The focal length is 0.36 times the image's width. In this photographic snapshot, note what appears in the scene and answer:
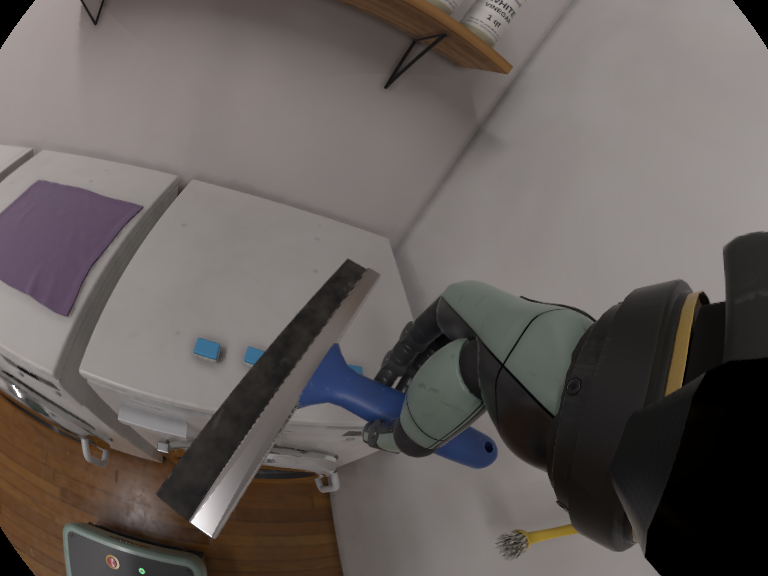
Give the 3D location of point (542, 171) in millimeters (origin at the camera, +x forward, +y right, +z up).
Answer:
(437, 309, 227)

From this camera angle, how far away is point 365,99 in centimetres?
54.1

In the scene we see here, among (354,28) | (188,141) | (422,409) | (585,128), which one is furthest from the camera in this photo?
(188,141)

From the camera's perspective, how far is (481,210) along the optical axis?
576 millimetres

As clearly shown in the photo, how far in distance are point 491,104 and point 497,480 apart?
86.4cm

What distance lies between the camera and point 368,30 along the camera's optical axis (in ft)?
1.354

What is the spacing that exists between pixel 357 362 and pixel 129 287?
41.4cm

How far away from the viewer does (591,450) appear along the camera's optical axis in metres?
0.030

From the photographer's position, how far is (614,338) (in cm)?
3.7

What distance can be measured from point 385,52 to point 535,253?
21.48 inches

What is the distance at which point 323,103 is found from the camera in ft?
1.739

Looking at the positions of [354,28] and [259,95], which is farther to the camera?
[259,95]

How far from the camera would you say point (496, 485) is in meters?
0.365

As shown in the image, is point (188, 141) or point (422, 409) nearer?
point (422, 409)

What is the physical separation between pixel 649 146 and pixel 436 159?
543mm

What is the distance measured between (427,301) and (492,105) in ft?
1.860

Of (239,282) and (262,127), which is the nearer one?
(239,282)

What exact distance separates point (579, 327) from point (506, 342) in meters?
0.021

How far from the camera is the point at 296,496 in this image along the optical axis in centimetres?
84.4

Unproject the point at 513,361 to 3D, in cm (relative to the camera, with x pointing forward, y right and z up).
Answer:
(6.3, 3.3, -1.9)

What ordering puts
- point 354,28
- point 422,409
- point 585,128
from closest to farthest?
point 422,409, point 585,128, point 354,28

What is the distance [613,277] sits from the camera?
0.967ft

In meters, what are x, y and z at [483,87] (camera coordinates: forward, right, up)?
(0.542, 0.259, 0.521)
